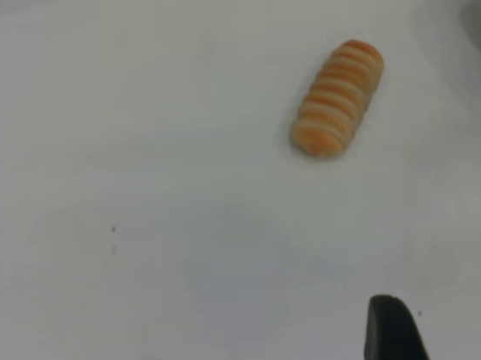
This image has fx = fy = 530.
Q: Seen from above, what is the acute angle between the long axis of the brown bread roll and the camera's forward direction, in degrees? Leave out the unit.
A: 27
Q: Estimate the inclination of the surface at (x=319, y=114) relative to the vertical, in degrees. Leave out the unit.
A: 73
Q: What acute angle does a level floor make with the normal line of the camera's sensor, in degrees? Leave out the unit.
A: 60
